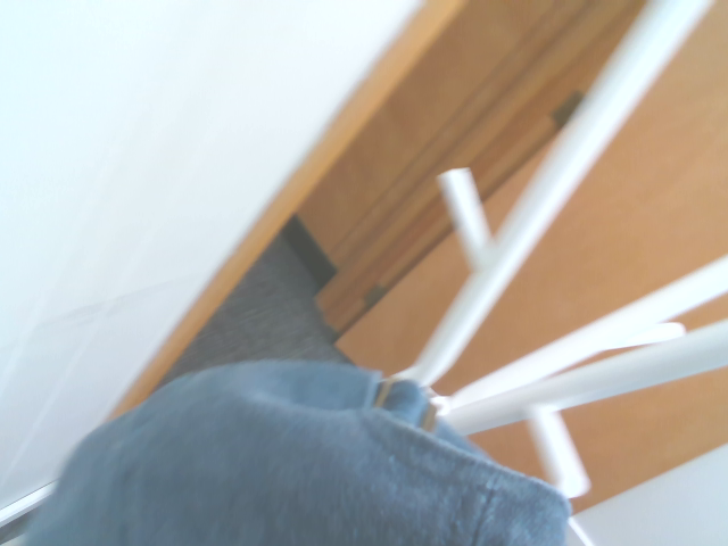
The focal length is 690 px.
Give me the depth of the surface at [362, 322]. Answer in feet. 7.6 ft.
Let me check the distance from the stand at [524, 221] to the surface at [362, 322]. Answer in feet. 6.3 ft.
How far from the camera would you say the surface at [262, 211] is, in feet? 3.0 ft.
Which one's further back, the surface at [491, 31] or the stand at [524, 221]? The surface at [491, 31].
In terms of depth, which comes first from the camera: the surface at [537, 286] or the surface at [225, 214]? The surface at [225, 214].
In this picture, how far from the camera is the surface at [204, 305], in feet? 3.4 ft.
